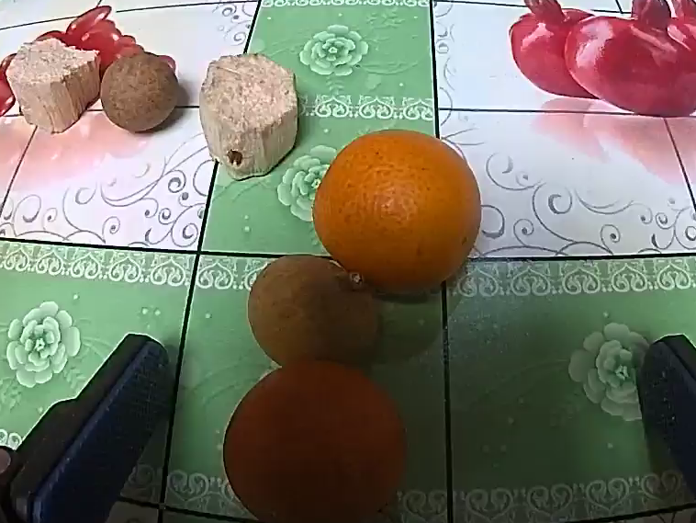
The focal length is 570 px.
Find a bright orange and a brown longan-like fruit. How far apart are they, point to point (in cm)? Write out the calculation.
Bright orange: at (396, 210), depth ≈ 10.3 cm
Brown longan-like fruit: at (311, 307), depth ≈ 10.0 cm
Offset in the image plane ≈ 2.3 cm
Depth offset = 10.3 - 10.0 = 0.3 cm
Straight-line distance = sqrt(offset in the image plane^2 + depth offset^2) = sqrt(2.3^2 + 0.3^2) = 2.3 cm
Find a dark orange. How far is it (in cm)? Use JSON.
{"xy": [313, 445], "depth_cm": 7.9}
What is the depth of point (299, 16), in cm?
18.0
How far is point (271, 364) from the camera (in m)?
0.113
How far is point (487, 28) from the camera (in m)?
0.177
